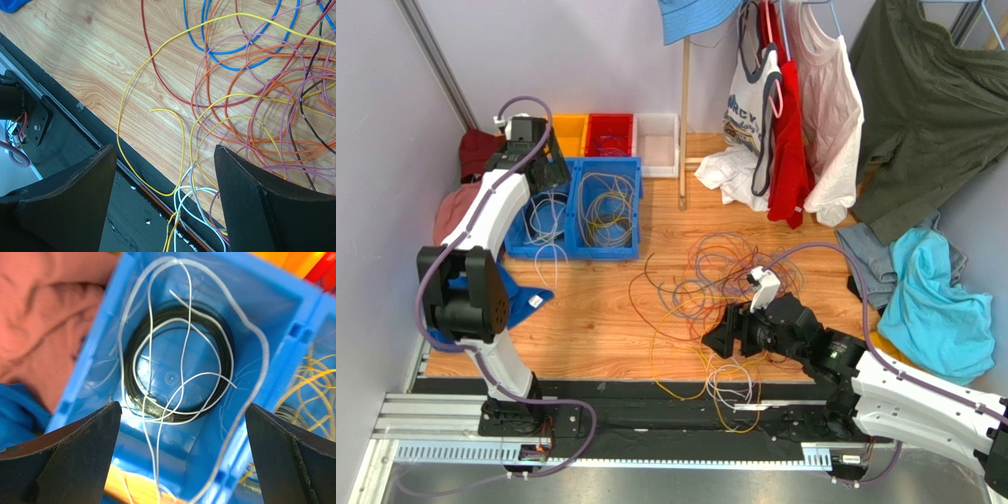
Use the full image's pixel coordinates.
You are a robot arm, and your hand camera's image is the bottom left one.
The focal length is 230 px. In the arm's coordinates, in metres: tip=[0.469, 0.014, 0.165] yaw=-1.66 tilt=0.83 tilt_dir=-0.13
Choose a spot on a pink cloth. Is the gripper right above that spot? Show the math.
Pink cloth: pixel (20, 315)
Spot straight below the gripper: (179, 389)
Offset right in the image ≈ -0.167 m
Offset up in the image ≈ 0.082 m
Image right, in the arm's axes = (cos(yaw), sin(yaw)) = (cos(-1.66), sin(-1.66)) = (-0.089, -0.996)
Image up, in the arm's axes = (-sin(yaw), cos(yaw)) = (0.996, -0.089)
Move = offset right × image right + offset up × image up = -0.167 × (-0.089, -0.996) + 0.082 × (0.996, -0.089) = (0.097, 0.159) m
Target = tip + move = (0.469, 0.014) + (0.097, 0.159) = (0.566, 0.173) m
Length of the move = √(0.097² + 0.159²) = 0.186 m
Lined up (within 0.02 m)? 0.186 ≥ 0.02, so no
